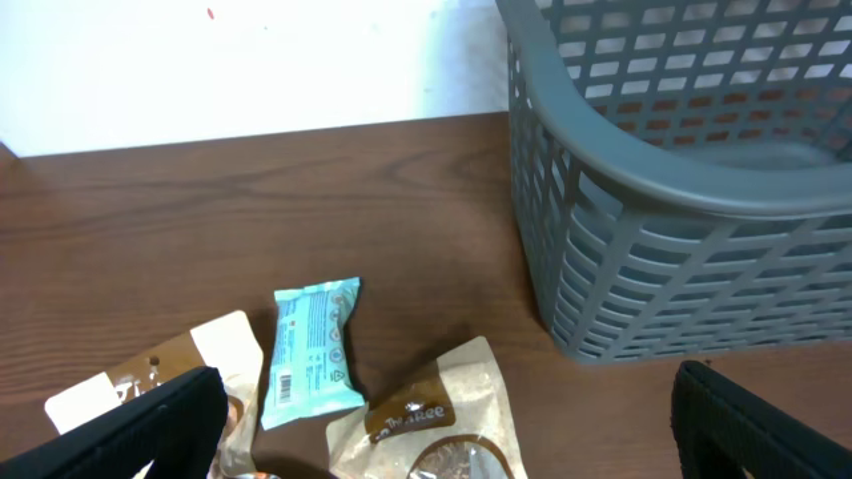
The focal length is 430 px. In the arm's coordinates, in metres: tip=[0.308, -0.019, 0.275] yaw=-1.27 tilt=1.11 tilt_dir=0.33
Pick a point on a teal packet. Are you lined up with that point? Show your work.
Teal packet: at (312, 391)
Spot straight below the gripper: below the image
Offset right in the image ≈ -0.110 m
Offset up in the image ≈ 0.087 m
Image right, in the arm's axes = (cos(yaw), sin(yaw)) = (cos(-1.27), sin(-1.27)) = (0.296, -0.955)
Image up, in the arm's axes = (-sin(yaw), cos(yaw)) = (0.955, 0.296)
Move = offset right * image right + offset up * image up = -0.110 * (0.296, -0.955) + 0.087 * (0.955, 0.296) = (0.051, 0.131) m
Target = tip + move = (0.308, -0.019) + (0.051, 0.131) = (0.359, 0.112) m
Distance to move = sqrt(0.051^2 + 0.131^2) = 0.141 m
Lined up (within 0.02 m)? 0.141 >= 0.02, so no
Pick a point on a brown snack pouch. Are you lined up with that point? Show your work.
Brown snack pouch: at (433, 433)
Spot straight below the gripper: below the image
Offset right in the image ≈ -0.010 m
Offset up in the image ≈ 0.050 m
Image right, in the arm's axes = (cos(yaw), sin(yaw)) = (cos(-1.27), sin(-1.27)) = (0.296, -0.955)
Image up, in the arm's axes = (-sin(yaw), cos(yaw)) = (0.955, 0.296)
Move = offset right * image right + offset up * image up = -0.010 * (0.296, -0.955) + 0.050 * (0.955, 0.296) = (0.045, 0.024) m
Target = tip + move = (0.308, -0.019) + (0.045, 0.024) = (0.353, 0.005) m
Distance to move = sqrt(0.045^2 + 0.024^2) = 0.051 m
Lined up (within 0.02 m)? 0.051 >= 0.02, so no
